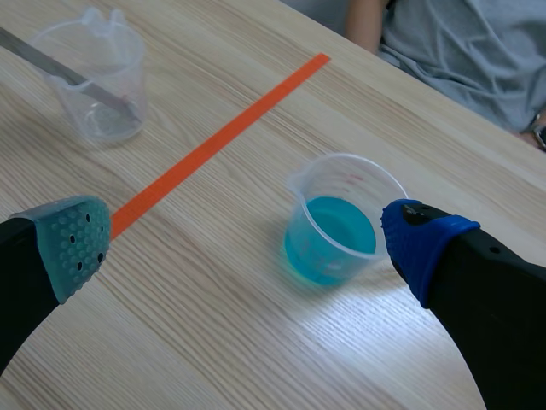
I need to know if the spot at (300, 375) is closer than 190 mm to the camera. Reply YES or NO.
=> NO
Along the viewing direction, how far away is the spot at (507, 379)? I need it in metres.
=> 0.067 m
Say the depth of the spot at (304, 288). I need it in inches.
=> 11.8 in
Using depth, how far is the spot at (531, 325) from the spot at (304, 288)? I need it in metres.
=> 0.245 m
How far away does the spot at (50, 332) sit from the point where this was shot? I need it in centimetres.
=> 24.9 cm
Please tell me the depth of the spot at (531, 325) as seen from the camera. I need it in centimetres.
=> 6.2 cm
